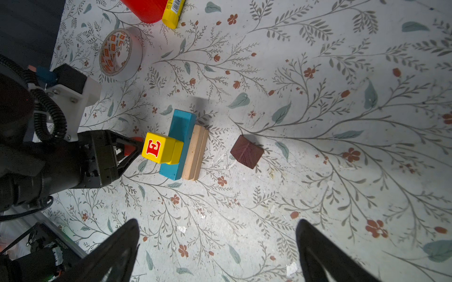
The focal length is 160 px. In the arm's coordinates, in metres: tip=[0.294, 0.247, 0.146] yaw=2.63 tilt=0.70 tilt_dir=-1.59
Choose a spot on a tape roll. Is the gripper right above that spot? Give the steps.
Tape roll: pixel (120, 55)
Going straight down, the gripper lands at: (252, 189)
Gap right in the image: about -0.268 m
Gap up in the image: about 0.247 m
Image right, in the arm's axes = (cos(yaw), sin(yaw)) = (cos(2.63), sin(2.63)) = (-0.872, 0.490)
Image up, in the arm's axes = (-sin(yaw), cos(yaw)) = (-0.490, -0.872)
Move = gap right * image right + gap up * image up = -0.268 * (-0.872, 0.490) + 0.247 * (-0.490, -0.872) = (0.113, -0.347) m
New position = tip + move = (0.294, 0.247) + (0.113, -0.347) = (0.407, -0.100) m
Distance to move = sqrt(0.113^2 + (-0.347)^2) = 0.365 m
Lined up (within 0.02 m)? 0.365 >= 0.02, so no
